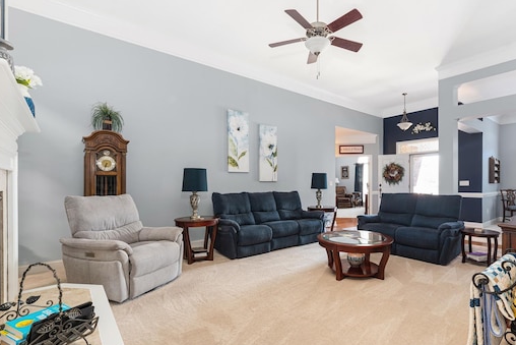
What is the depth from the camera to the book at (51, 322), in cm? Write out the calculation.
Opposite edges: (29, 332), (94, 308)
True span across the line of sight ≈ 30.8 cm
Span in the image = √((94 − 29)² + (332 − 308)²) = 69 px
Focal length ≈ 280 px
Depth = focal length × true span ÷ span in the image = 280 × 30.8 ÷ 69 = 125.0 cm
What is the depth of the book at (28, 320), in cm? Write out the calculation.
Opposite edges: (0, 334), (70, 308)
True span across the line of sight ≈ 31.7 cm
Span in the image = √((70 − 0)² + (334 − 308)²) = 75 px
Depth = focal length × true span ÷ span in the image = 280 × 31.7 ÷ 75 = 118.3 cm
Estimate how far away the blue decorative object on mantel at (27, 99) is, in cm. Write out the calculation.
Opposite edges: (18, 84), (34, 116)
True span across the line of sight ≈ 22.4 cm
Span in the image = √((34 − 18)² + (116 − 84)²) = 36 px
Depth = focal length × true span ÷ span in the image = 280 × 22.4 ÷ 36 = 174.2 cm
